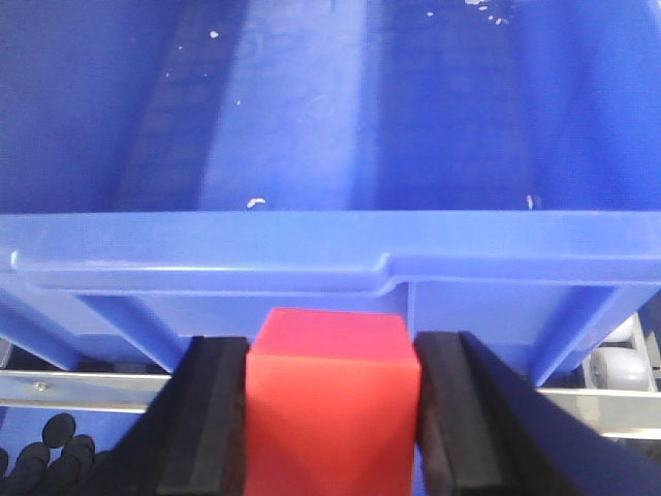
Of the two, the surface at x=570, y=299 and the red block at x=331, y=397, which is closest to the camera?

the red block at x=331, y=397

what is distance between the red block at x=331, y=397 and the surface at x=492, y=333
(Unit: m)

about 0.161 m

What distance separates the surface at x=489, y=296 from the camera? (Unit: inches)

about 7.9 in

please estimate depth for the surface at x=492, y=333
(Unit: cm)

about 23.9 cm

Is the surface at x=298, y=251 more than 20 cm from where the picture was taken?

nope

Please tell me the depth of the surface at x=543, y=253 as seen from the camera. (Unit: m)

about 0.150 m

